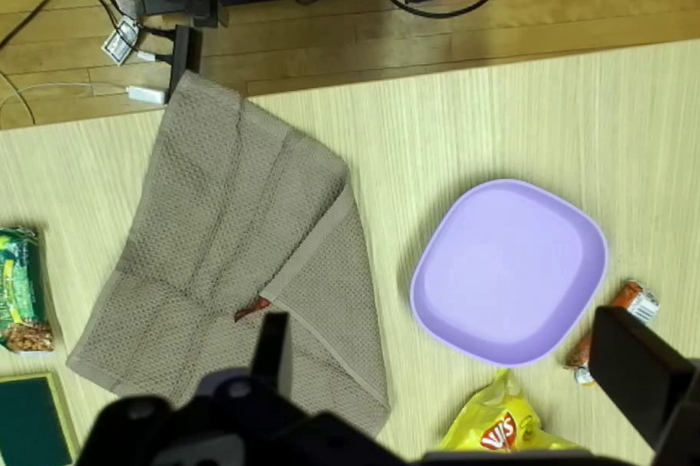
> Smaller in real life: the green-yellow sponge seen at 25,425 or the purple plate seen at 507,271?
green-yellow sponge
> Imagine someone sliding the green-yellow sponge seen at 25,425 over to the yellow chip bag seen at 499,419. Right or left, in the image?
right
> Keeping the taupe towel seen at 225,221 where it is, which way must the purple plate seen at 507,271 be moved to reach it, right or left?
left
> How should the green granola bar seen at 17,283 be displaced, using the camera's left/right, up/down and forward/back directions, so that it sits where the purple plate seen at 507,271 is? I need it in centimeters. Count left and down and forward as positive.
-49.4, -1.2, 5.0
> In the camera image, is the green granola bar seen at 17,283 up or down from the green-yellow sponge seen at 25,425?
up
